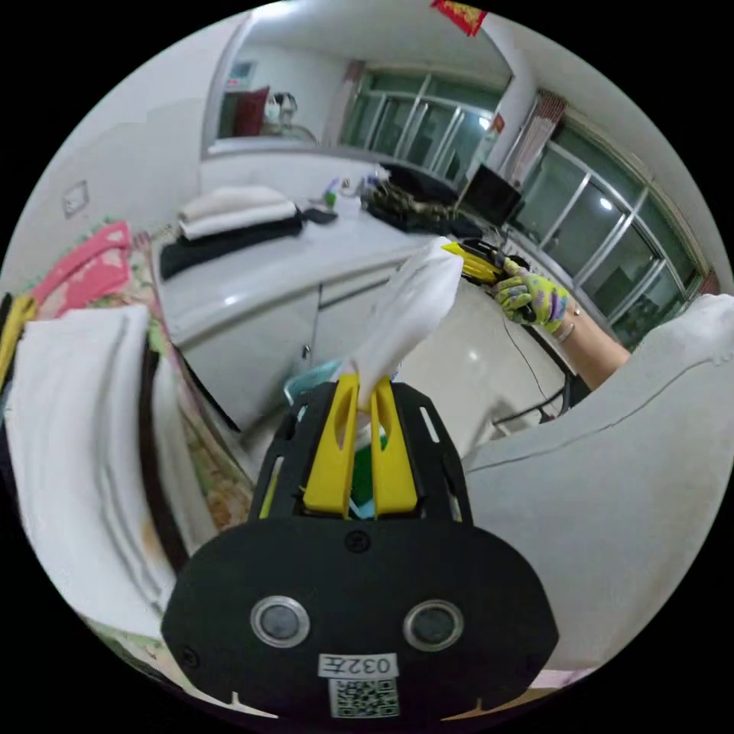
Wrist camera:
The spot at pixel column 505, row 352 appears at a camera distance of 170.4 centimeters.
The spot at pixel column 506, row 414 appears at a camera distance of 134.4 centimeters.
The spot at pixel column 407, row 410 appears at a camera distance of 9.4 centimeters.
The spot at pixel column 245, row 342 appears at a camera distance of 51.4 centimeters.
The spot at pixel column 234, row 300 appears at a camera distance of 38.1 centimeters.
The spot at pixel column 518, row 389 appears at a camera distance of 149.7 centimeters.
